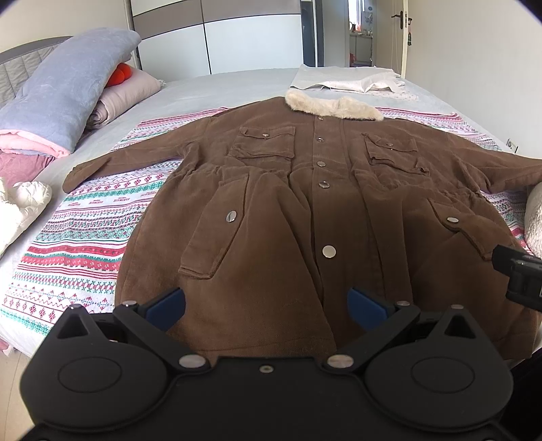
Looking through the camera, the surface at 194,115 is about 28.8 in away.
Looking through the camera, the surface at 209,351 is about 8.1 in away.
Looking through the camera, the surface at 208,305 is about 9.4 in away.
